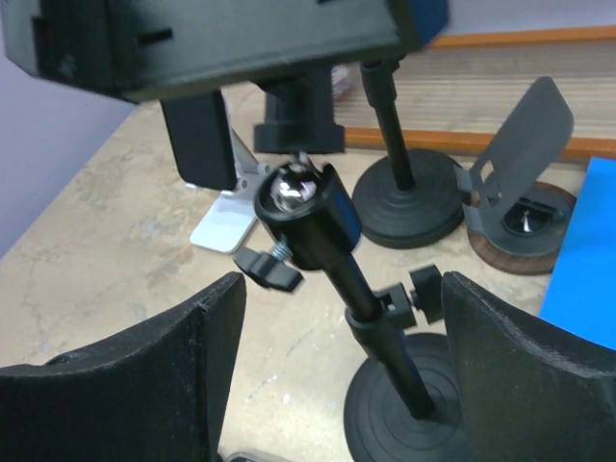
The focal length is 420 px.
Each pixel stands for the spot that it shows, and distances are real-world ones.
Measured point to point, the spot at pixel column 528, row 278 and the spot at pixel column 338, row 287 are 22 centimeters apart.
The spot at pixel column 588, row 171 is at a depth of 32 centimeters.
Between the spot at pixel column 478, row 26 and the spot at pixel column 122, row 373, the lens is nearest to the spot at pixel column 122, row 373.
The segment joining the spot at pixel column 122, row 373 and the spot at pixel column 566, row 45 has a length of 52 centimeters.
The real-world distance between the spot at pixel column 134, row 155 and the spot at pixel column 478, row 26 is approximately 50 centimeters.
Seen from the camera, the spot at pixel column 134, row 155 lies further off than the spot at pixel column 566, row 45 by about 20 centimeters.
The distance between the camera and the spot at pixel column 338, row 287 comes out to 15 centimeters.
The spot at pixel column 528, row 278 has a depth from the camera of 30 centimeters.
